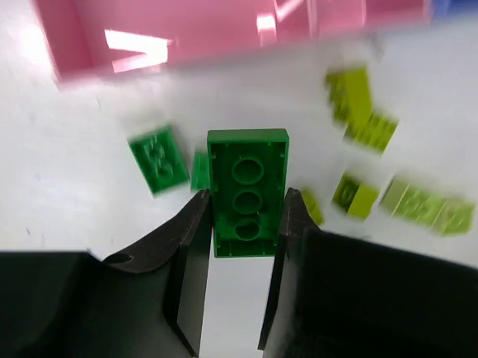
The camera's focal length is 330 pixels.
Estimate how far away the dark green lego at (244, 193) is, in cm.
13.8
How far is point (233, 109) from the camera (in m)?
0.263
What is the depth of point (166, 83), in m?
0.249
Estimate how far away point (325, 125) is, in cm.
27.9
